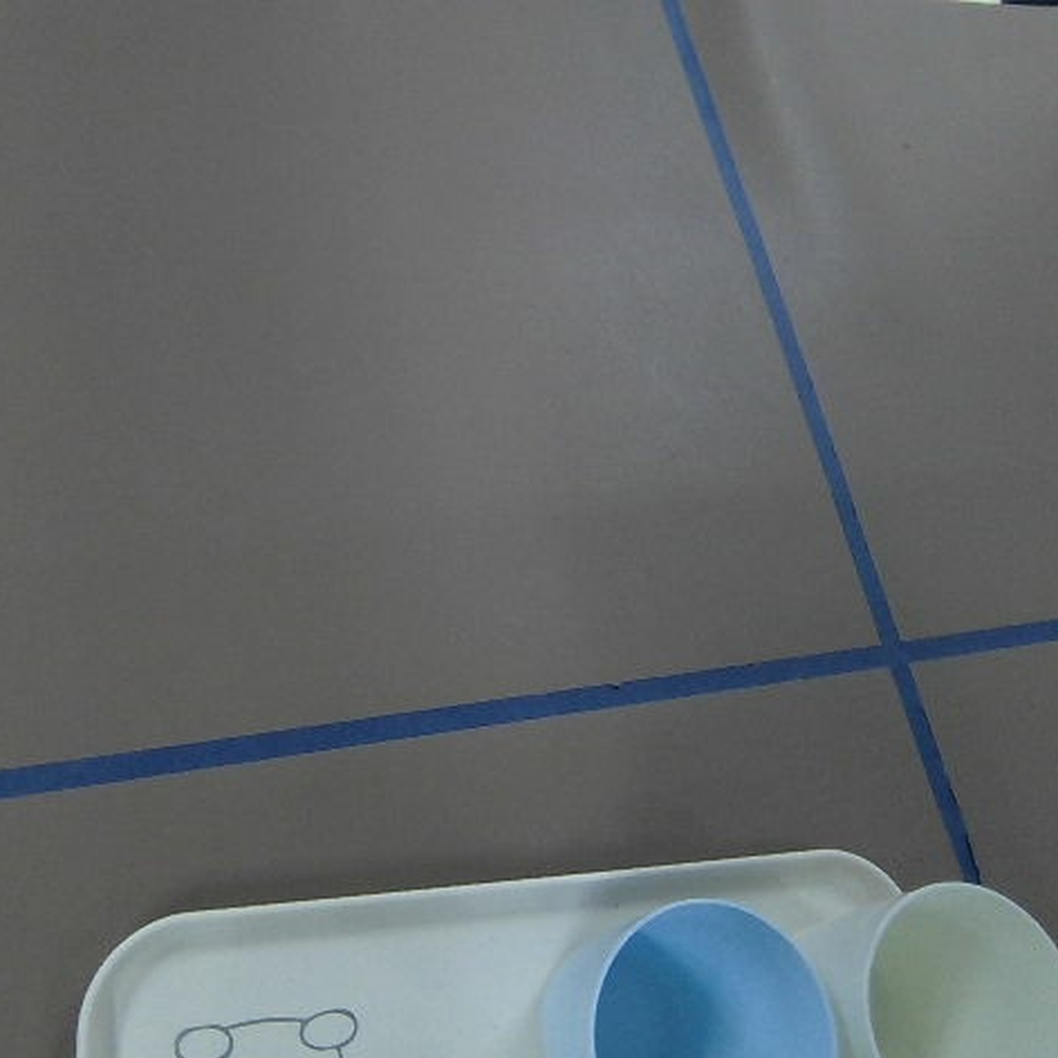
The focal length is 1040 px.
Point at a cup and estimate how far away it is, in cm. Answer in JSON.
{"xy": [698, 991], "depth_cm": 35.8}
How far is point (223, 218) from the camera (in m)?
0.47
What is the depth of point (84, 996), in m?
0.34
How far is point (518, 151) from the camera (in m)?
0.52
